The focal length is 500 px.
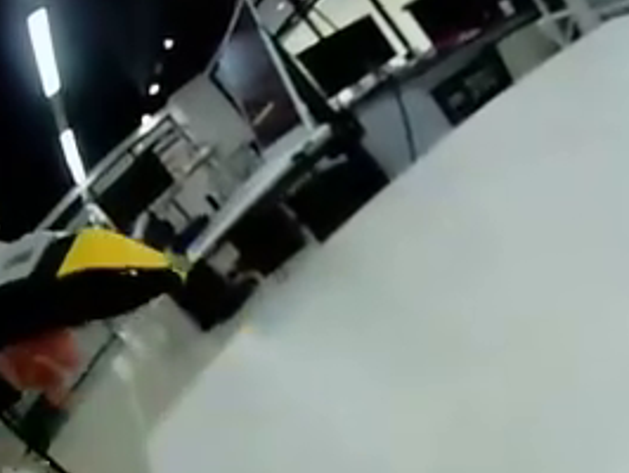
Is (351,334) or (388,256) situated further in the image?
(388,256)

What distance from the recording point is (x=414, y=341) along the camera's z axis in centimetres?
31.8

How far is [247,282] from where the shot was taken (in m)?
4.057

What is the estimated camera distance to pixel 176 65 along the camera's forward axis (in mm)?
5294

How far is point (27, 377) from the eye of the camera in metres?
0.221

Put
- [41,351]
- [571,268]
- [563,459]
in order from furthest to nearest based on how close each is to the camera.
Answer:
1. [571,268]
2. [41,351]
3. [563,459]

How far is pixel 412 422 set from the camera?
0.252 m

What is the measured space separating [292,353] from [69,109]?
472.4cm

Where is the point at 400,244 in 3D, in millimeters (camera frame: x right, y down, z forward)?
(82, 8, 479)

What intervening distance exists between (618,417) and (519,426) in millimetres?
48

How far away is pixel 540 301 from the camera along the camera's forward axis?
0.264 meters

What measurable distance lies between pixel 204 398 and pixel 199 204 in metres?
4.611

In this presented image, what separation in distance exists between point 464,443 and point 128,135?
604.3cm

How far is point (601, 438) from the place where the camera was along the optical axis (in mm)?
162

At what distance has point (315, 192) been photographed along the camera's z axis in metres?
2.876

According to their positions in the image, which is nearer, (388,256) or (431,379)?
(431,379)

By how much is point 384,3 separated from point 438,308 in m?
4.131

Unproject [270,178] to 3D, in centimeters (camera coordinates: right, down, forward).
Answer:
(-6.3, -8.2, 70.1)

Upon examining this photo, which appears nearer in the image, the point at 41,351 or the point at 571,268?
the point at 41,351

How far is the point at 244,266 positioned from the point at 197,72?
2805 mm

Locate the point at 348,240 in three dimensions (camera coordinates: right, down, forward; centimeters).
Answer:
(4.1, 0.4, 60.2)

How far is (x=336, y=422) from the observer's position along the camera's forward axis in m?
0.302

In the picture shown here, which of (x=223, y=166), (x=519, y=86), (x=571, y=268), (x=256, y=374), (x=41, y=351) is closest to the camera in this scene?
(x=41, y=351)
